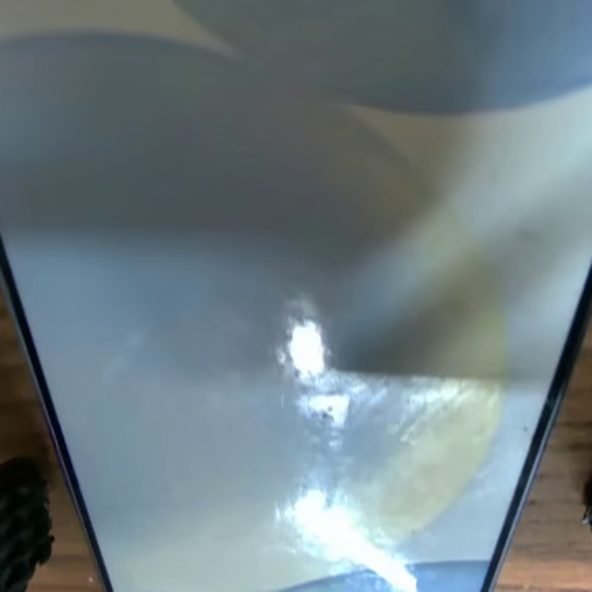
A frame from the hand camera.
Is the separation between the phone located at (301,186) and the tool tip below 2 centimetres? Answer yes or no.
no
